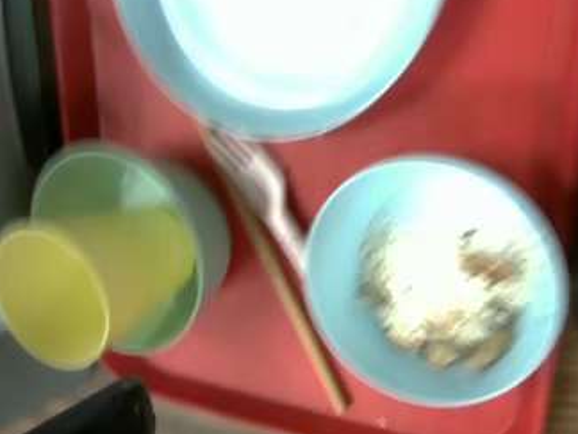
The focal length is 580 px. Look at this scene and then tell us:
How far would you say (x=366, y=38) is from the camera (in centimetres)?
28.1

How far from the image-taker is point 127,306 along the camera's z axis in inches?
11.97

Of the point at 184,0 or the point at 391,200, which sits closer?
the point at 391,200

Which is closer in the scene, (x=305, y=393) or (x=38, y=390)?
(x=305, y=393)

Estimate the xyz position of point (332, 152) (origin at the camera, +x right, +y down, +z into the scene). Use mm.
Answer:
(24, -35, 313)

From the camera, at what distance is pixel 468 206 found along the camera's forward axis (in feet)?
0.90

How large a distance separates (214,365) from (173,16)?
0.717 ft

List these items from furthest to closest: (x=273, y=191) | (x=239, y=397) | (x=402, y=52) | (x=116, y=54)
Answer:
(x=239, y=397)
(x=116, y=54)
(x=273, y=191)
(x=402, y=52)

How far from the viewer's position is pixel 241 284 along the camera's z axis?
368 millimetres

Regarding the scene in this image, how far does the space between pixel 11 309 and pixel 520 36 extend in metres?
0.29

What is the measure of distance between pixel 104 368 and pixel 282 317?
16.5cm

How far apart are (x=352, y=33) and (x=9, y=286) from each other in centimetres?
22.0

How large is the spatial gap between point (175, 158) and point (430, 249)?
166mm

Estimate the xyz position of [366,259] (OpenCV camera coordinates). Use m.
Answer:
(0.041, 0.022, 0.302)

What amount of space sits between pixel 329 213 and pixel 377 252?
0.05 meters

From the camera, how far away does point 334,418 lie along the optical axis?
14.31 inches

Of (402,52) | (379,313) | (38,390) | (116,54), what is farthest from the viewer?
(38,390)

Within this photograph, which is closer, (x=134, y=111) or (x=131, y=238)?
(x=131, y=238)

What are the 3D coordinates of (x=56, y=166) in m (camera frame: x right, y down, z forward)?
(-0.124, -0.028, 0.341)

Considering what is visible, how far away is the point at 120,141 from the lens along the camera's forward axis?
1.252 feet

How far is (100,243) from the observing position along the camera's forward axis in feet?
1.01

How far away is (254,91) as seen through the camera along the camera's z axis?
1.053 ft

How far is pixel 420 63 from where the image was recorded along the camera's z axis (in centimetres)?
27.6
